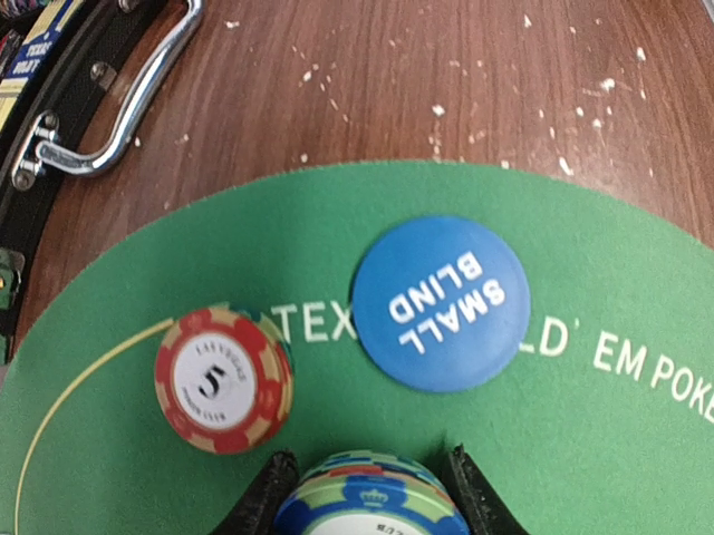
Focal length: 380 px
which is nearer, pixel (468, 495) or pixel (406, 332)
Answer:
pixel (468, 495)
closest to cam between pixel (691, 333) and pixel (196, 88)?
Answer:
pixel (691, 333)
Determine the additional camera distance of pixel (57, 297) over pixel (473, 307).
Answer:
approx. 2.2 centimeters
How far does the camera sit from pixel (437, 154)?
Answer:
approx. 11.2 centimeters
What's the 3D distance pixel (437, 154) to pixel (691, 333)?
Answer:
approx. 10.4 centimeters
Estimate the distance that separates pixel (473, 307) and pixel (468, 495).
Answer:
approx. 4.8 centimeters
